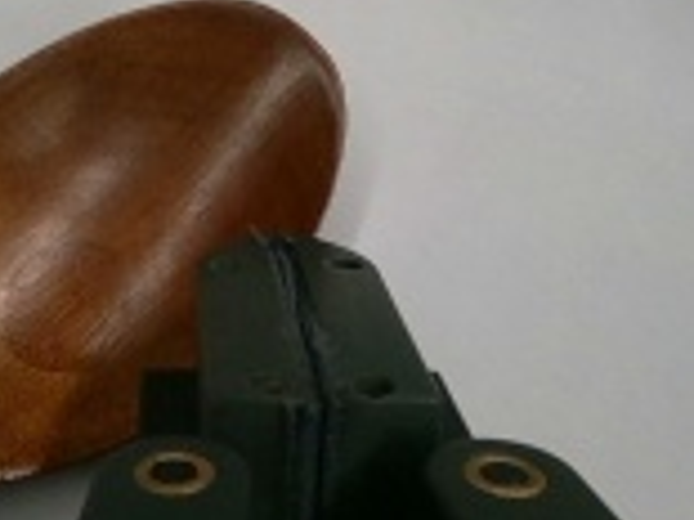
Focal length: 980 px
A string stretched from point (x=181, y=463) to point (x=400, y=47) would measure 9.3 centimeters.
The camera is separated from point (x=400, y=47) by 14.6 centimeters.
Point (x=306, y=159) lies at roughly 10.4 centimeters from the camera.
